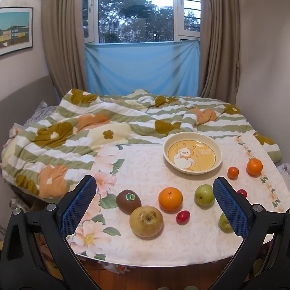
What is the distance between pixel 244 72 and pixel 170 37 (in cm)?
86.9

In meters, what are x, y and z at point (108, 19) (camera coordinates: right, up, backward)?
(-0.449, 1.383, -1.096)

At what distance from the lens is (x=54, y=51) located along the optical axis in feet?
3.64

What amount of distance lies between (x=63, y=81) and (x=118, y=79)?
0.66 m

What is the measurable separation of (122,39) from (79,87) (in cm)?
72.3

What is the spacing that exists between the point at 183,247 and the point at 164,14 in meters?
1.82

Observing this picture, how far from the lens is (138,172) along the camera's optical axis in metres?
0.43

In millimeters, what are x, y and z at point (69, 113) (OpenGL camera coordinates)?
(-635, 249, -1050)

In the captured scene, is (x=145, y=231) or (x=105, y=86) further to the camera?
(x=105, y=86)

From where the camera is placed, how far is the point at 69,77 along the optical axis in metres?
1.29

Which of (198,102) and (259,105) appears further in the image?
(198,102)

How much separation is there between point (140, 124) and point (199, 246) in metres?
0.80

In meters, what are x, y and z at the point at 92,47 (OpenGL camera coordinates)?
(-0.631, 1.098, -1.281)

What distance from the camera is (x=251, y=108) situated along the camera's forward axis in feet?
3.44

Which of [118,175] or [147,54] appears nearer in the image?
[118,175]

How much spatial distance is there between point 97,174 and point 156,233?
254 millimetres

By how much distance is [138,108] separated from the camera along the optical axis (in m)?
1.17

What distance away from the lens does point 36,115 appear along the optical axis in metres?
1.03

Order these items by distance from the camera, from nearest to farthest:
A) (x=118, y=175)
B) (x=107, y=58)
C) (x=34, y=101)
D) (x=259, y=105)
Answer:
(x=118, y=175) → (x=259, y=105) → (x=34, y=101) → (x=107, y=58)

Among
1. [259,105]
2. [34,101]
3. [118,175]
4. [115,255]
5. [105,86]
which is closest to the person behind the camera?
[115,255]

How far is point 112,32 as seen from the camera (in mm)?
1205

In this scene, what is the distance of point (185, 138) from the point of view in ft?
1.71

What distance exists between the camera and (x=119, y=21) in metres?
1.12
